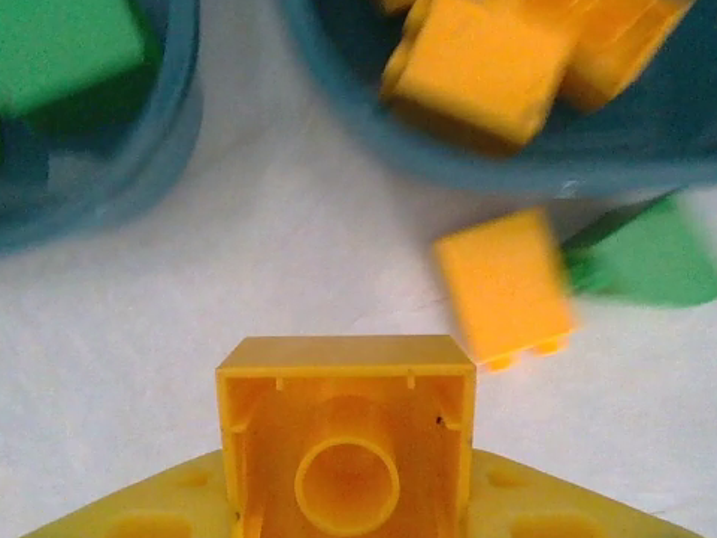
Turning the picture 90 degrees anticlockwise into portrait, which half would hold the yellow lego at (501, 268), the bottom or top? Top.
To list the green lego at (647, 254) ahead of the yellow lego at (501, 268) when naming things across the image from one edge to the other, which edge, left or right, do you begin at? Right.
